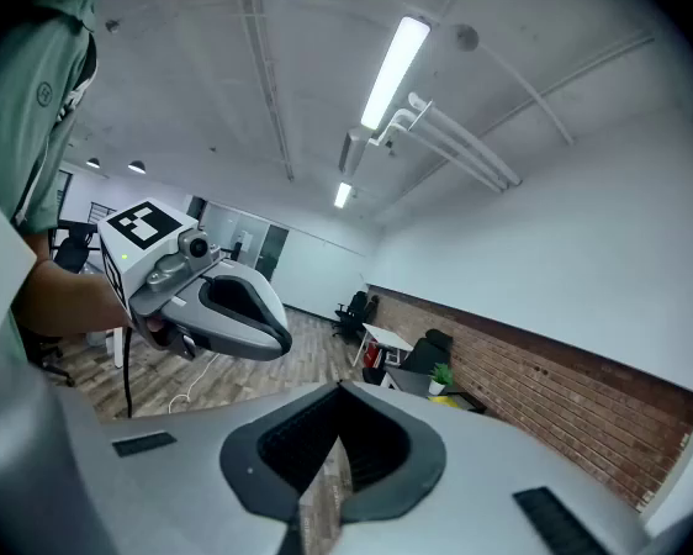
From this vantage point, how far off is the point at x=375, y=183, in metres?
Estimated at 3.34 meters.
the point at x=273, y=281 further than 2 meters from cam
Yes
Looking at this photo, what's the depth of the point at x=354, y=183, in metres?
The camera is 3.49 meters from the point at x=354, y=183.
